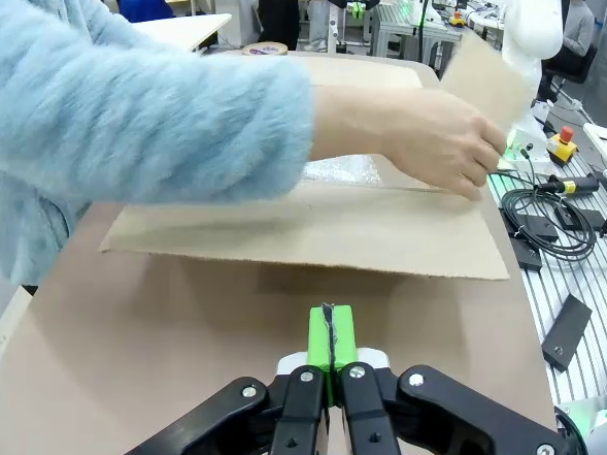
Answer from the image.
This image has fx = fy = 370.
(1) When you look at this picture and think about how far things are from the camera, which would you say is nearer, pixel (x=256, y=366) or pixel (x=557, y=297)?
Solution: Pixel (x=256, y=366).
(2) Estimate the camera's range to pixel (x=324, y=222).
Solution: 326mm.
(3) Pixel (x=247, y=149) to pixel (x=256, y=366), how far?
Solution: 202mm.
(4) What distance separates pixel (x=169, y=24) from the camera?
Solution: 1342mm.
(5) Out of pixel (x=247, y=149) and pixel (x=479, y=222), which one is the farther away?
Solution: Pixel (x=479, y=222).
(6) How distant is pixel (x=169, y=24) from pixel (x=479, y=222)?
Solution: 1514mm.
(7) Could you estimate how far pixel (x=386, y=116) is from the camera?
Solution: 294mm.
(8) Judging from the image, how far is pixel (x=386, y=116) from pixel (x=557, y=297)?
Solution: 513mm.
